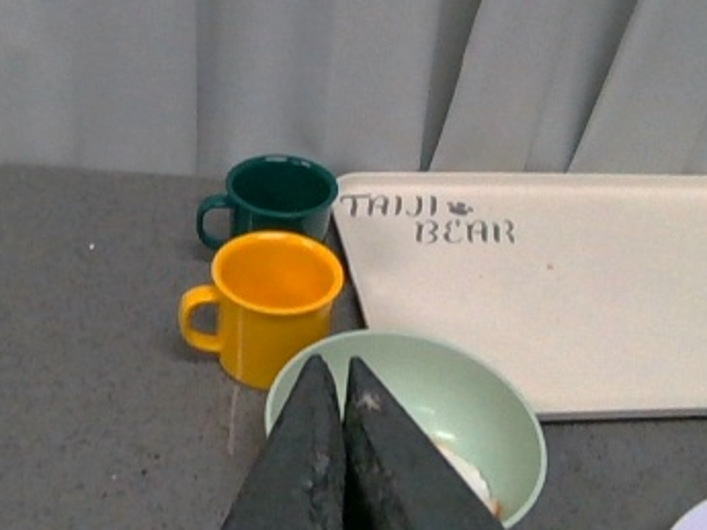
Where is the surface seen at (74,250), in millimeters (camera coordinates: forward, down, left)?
(585, -10, 206)

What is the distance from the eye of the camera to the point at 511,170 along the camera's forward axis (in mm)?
716

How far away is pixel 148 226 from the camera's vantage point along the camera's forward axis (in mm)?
625

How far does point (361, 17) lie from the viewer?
61.3 centimetres

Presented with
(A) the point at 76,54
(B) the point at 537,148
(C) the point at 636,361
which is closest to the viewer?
(C) the point at 636,361

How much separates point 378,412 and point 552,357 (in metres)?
0.491

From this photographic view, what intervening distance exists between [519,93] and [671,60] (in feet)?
0.383

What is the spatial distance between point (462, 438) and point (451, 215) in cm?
26.1

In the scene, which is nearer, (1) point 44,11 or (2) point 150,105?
(1) point 44,11

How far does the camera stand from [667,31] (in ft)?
2.116

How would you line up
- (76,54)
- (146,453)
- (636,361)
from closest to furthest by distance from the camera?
(146,453)
(636,361)
(76,54)

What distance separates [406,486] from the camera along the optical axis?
77 millimetres

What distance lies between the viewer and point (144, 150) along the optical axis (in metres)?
0.671

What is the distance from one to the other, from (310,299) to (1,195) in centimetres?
30.1

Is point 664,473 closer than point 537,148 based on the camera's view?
Yes

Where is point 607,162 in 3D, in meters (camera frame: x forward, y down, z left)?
(0.724, -0.088, -0.214)

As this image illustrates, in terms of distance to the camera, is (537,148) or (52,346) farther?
(537,148)

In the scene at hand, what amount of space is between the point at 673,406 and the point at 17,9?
53.1cm

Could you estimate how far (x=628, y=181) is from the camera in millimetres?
736

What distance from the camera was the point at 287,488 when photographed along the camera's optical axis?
0.075m

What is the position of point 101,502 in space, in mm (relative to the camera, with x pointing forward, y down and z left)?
(412, 122, 129)

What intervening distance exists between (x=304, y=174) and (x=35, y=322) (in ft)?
0.688

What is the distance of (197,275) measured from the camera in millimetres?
581
